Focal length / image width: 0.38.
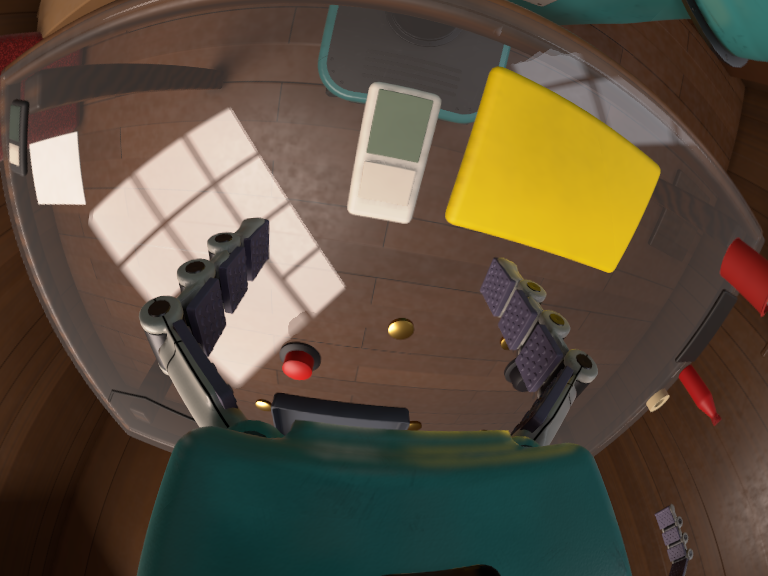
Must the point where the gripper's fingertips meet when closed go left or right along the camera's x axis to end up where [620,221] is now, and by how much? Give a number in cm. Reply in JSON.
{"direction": "right", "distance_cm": 24.3}

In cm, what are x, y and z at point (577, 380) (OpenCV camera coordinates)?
(6.9, 3.3, 8.6)

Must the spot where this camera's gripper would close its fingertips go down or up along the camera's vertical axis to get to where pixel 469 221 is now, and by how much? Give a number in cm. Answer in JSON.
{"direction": "up", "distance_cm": 3.8}

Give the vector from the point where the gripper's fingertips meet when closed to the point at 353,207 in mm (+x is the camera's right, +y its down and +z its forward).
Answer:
(-23, -48, 81)

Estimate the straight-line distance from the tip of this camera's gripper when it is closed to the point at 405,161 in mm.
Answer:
101

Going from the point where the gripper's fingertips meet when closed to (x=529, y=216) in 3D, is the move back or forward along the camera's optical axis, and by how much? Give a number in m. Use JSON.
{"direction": "forward", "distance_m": 0.081}

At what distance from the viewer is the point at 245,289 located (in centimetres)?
11.9

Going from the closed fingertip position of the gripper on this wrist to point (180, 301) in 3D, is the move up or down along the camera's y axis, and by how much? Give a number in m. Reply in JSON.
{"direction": "down", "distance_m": 0.021}

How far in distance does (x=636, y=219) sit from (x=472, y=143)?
20.5 centimetres

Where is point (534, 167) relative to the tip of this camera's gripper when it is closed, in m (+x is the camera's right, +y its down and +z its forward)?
(0.123, -0.081, 0.056)

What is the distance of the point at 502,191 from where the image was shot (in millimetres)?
218

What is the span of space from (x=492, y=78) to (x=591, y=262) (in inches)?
8.17

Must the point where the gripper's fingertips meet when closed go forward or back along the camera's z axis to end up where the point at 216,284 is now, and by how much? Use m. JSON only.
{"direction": "back", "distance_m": 0.060}

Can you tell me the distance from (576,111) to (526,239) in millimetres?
125

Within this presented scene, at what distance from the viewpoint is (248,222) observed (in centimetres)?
12.6

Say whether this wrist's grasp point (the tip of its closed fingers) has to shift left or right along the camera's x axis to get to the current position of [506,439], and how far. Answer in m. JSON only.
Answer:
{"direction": "right", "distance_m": 0.026}

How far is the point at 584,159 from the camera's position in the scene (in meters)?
0.197

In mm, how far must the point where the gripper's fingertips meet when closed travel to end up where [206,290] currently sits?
88

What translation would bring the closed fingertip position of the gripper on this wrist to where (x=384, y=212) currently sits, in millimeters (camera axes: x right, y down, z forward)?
(1, -44, 84)

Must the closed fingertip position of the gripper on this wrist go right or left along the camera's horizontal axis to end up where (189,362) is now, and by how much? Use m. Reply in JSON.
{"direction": "left", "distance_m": 0.048}
